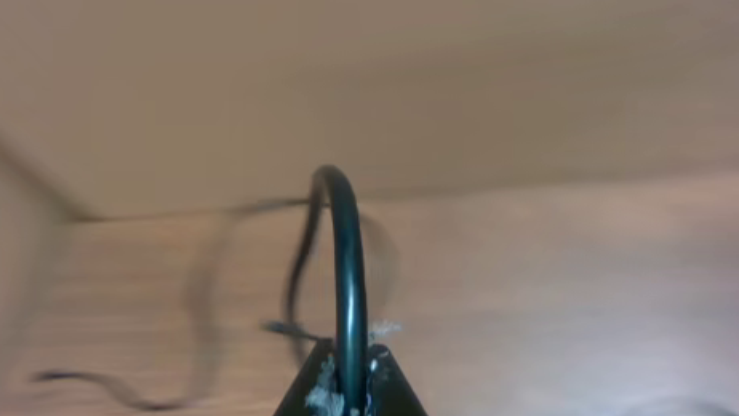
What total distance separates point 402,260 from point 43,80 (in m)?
0.462

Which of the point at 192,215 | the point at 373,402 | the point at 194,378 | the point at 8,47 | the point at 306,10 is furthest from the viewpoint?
the point at 192,215

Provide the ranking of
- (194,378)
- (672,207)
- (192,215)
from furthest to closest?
(192,215) → (194,378) → (672,207)

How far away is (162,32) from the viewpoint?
498mm

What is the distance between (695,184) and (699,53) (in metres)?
0.198

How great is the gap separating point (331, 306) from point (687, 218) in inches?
16.50

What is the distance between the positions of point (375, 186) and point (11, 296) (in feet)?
1.636

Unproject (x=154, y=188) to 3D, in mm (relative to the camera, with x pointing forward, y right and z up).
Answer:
(719, -301, 28)

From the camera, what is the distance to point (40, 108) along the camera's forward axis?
0.604 metres

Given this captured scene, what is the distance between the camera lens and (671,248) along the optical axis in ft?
1.864

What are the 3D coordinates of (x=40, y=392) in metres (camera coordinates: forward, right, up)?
(0.681, -0.432, -0.242)

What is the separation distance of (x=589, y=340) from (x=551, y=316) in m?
0.044

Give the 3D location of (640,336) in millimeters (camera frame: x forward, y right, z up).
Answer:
(527, 271, -129)

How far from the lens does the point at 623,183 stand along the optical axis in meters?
0.612

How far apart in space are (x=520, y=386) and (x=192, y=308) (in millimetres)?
421

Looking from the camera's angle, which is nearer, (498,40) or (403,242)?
(498,40)

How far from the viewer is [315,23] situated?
0.471 meters

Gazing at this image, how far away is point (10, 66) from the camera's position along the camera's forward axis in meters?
0.555

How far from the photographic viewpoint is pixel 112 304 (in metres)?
0.732

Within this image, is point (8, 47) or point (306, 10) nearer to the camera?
point (306, 10)

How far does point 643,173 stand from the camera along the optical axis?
0.595 m

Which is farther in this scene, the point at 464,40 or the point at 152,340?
the point at 152,340

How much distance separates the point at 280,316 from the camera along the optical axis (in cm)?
65.0
